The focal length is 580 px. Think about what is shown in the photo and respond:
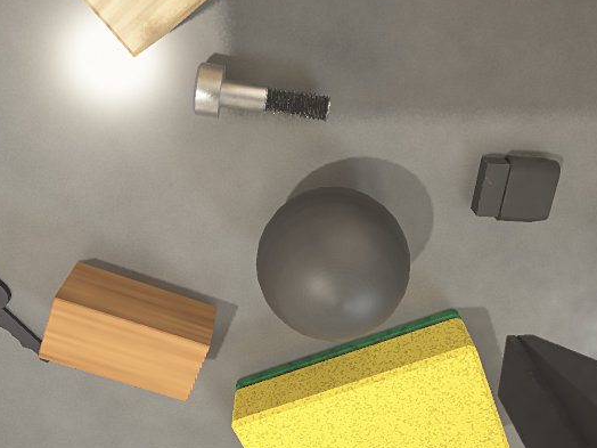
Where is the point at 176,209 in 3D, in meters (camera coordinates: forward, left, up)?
(0.236, 0.050, 0.006)

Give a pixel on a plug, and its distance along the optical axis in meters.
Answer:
(515, 188), 0.224 meters

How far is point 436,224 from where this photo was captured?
24.2 cm

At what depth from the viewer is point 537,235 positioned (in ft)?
0.805

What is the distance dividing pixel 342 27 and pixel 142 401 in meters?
0.195

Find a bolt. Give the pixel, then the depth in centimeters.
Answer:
(251,96), 20.3 centimeters

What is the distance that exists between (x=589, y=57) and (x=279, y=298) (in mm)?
144

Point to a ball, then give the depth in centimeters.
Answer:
(333, 263), 18.8 centimeters

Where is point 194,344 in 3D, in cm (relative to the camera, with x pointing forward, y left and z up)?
(23.1, 4.1, -4.8)

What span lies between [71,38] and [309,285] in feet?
0.405

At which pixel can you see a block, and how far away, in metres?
[128,332], 0.227 metres

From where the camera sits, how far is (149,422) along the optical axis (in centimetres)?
28.5

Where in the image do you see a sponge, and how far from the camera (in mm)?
(376, 409), 247 mm

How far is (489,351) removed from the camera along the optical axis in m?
0.271

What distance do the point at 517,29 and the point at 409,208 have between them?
7.8 cm

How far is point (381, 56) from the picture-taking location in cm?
21.2

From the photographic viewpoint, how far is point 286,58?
0.211m

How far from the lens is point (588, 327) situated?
0.267 metres

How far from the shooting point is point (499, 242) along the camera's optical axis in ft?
0.809
